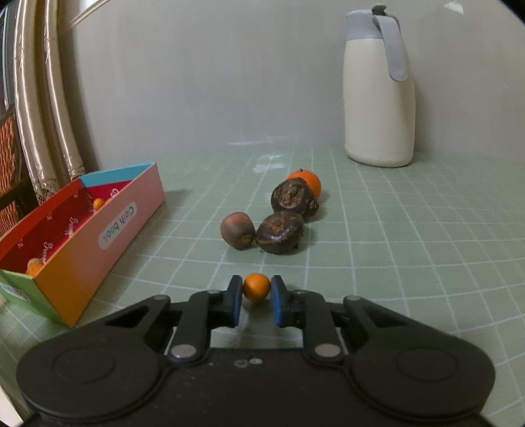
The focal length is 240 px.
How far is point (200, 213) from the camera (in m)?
0.284
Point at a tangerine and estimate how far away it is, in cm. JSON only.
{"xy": [309, 180], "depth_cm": 25.2}
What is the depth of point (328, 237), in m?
0.214
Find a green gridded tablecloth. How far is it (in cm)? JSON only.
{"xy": [410, 236], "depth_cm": 19.6}
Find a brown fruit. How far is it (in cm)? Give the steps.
Position in the image: (238, 231)
Opposite edges: (229, 214), (246, 249)
Size in pixels = sqrt((246 - 229)^2 + (249 - 214)^2) = 39 px
Physical size ≈ 3.4 cm
Depth = focal length * physical size / size in pixels = 240 * 3.4 / 39 = 20.9 cm
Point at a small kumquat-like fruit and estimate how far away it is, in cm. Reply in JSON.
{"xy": [257, 286], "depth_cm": 13.0}
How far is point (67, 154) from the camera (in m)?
0.559
